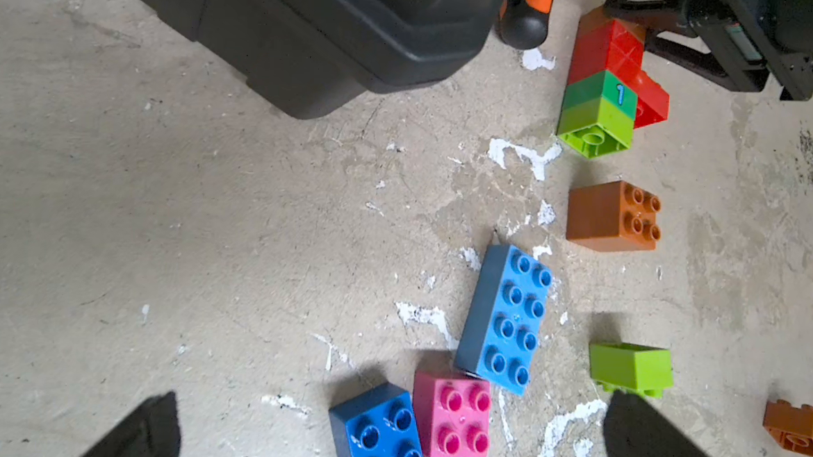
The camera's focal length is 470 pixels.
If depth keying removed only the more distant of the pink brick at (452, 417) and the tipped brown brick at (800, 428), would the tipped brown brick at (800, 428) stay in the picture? no
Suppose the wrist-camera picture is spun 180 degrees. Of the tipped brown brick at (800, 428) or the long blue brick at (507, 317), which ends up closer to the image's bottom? the long blue brick
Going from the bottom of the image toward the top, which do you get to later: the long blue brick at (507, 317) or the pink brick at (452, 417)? the long blue brick
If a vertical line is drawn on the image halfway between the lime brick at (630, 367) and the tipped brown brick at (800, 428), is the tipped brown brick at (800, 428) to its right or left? right
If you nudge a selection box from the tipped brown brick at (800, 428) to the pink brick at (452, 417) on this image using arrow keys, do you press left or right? left
